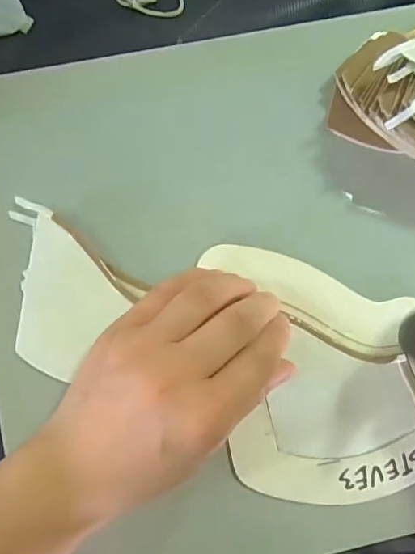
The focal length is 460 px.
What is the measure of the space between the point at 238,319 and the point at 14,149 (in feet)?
0.513

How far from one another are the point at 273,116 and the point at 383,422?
0.587 feet

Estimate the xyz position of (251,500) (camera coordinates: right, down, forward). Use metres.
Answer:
(0.023, 0.116, 0.236)

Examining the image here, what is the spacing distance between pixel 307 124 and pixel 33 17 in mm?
180

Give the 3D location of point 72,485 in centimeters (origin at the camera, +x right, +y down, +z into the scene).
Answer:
(-5.8, 8.9, 19.7)

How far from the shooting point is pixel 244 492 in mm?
236

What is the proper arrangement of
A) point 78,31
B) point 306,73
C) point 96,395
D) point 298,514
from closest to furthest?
point 96,395 → point 298,514 → point 306,73 → point 78,31

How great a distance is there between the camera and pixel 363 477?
0.236 meters

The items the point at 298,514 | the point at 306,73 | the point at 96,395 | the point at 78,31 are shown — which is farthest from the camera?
the point at 78,31

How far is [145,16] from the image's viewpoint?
28.6cm

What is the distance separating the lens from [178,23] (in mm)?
287

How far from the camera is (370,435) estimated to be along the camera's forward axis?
9.42 inches

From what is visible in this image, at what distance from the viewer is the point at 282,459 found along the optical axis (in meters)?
0.237

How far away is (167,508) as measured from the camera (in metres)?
0.232

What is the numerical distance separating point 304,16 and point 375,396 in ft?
0.767

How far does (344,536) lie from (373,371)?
0.086 metres

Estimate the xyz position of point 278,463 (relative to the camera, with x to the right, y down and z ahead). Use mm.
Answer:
(37, 97, 236)

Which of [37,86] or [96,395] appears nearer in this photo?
[96,395]

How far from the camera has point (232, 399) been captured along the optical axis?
19.2cm

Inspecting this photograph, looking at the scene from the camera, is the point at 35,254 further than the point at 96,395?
Yes

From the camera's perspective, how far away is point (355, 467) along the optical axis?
236 mm

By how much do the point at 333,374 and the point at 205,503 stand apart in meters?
0.095

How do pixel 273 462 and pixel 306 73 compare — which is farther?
pixel 306 73
